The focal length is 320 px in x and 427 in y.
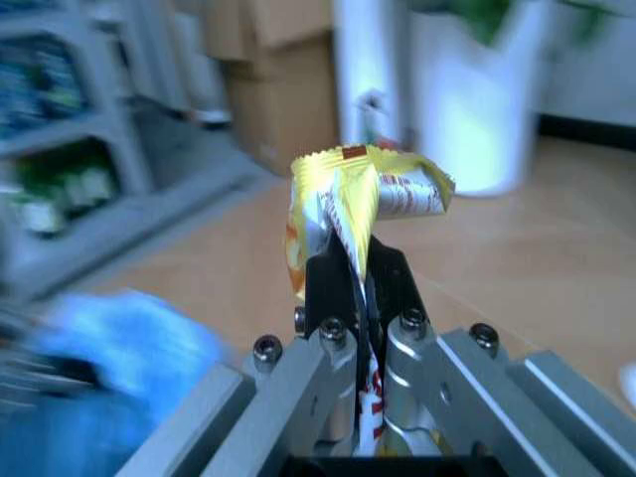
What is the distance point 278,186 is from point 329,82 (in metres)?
0.405

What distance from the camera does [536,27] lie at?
84.0cm

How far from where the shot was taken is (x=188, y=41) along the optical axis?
5.926 feet

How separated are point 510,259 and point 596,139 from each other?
2.087ft

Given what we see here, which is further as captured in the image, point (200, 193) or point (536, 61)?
point (200, 193)

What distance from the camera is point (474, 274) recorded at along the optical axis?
0.797m

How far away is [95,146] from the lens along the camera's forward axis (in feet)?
3.788

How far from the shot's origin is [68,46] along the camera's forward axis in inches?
36.70

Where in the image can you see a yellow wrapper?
(358,205)

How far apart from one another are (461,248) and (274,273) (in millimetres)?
531

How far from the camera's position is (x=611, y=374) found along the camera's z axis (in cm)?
56.6

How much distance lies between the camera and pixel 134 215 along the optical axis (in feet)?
3.768

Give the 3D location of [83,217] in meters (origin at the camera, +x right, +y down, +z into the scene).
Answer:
(-0.871, -0.061, 1.184)

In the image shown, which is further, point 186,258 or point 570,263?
point 186,258

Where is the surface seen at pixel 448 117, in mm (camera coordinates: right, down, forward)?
(405, -276, 962)

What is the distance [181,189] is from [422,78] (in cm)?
91.5

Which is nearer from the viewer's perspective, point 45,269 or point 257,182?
point 45,269

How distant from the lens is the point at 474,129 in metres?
0.937
